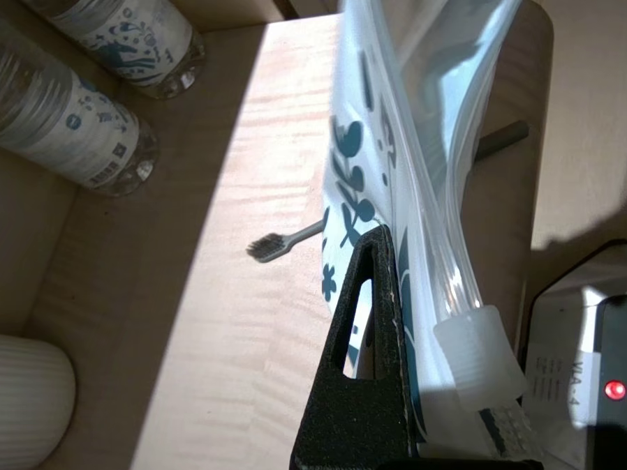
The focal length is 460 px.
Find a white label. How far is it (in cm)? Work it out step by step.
Location: (86, 147)
Edges: (47, 167), (98, 92)
Apparent span = sqrt((98 - 47)^2 + (167 - 92)^2) = 91 px
Real span: about 6.2 cm
Distance from the camera = focal length * real span / apparent span = 460 * 6.2 / 91 = 31.3 cm
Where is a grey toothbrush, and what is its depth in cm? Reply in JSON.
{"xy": [271, 246], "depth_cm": 28.8}
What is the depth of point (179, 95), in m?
0.380
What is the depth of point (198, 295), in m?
0.307
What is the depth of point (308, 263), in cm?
28.2
